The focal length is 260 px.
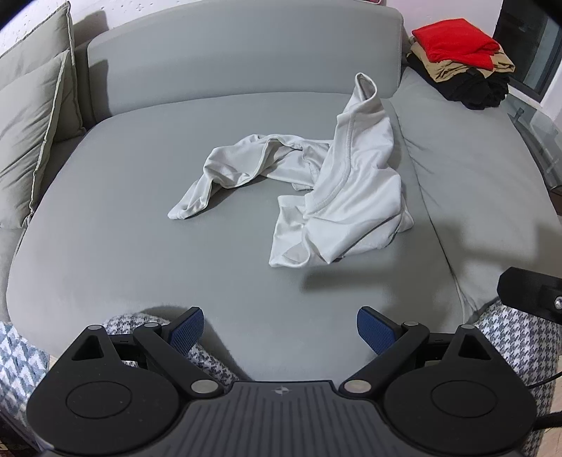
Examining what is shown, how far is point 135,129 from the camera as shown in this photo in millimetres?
507

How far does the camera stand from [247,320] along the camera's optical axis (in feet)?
0.891

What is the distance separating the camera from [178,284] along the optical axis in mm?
292

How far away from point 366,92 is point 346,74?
308 millimetres

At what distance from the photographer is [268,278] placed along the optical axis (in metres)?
0.297

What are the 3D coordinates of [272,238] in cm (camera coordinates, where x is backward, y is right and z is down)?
(-32.9, -1.4, -1.0)

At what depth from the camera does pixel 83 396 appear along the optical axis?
4.4 centimetres

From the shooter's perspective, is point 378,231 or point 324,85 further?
point 324,85

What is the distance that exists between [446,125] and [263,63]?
45.7cm

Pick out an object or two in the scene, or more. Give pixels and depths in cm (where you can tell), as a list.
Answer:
- grey sofa seat (141, 229): 34.2 cm
- crumpled white garment (327, 190): 34.7 cm
- glass table (541, 134)

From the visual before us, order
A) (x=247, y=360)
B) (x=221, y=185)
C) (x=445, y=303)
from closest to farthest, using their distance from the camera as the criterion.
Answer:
(x=247, y=360) → (x=445, y=303) → (x=221, y=185)

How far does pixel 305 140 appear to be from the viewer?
39.3 cm

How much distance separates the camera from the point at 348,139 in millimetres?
349

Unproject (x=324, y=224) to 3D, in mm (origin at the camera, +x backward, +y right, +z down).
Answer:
(-322, 50, -27)

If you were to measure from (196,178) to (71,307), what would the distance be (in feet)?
0.927

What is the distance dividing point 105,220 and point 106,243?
5.1 centimetres

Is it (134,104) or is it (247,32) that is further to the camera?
(134,104)

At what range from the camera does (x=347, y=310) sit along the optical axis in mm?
277
